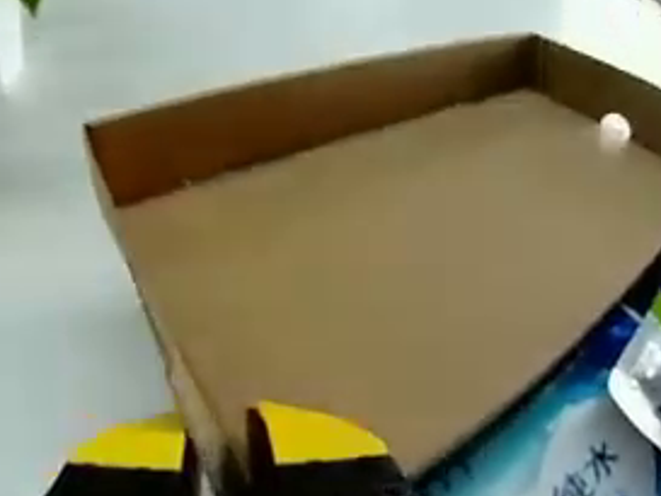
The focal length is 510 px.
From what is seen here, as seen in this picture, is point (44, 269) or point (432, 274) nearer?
point (432, 274)

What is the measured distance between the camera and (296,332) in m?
0.16

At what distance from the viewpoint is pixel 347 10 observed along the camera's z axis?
0.52 m

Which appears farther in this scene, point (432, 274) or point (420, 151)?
point (420, 151)

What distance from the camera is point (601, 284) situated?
18.1 cm

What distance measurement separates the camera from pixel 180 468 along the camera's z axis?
0.284 feet

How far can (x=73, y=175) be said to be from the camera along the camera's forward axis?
294 millimetres

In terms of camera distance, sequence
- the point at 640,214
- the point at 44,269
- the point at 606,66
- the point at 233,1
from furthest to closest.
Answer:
the point at 233,1 > the point at 606,66 > the point at 44,269 > the point at 640,214

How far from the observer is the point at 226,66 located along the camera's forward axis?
40.5cm

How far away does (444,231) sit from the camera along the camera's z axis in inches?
7.88

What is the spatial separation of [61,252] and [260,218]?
131mm

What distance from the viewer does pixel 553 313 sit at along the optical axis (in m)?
0.17

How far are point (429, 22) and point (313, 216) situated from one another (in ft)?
1.39

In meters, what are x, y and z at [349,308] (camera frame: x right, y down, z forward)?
(0.007, 0.020, 0.168)

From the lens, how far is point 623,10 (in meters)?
0.78

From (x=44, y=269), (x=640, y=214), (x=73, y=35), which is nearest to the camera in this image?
(x=640, y=214)

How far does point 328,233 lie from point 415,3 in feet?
1.59

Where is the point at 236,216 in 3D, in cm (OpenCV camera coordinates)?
(-3.7, -1.2, 20.1)

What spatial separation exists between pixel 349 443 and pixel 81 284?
7.77 inches

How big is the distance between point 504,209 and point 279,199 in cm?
9.7

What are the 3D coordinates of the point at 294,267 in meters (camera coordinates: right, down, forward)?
(-0.013, 0.007, 0.182)

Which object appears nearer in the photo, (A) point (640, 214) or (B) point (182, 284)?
(B) point (182, 284)

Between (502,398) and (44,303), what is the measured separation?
213 millimetres
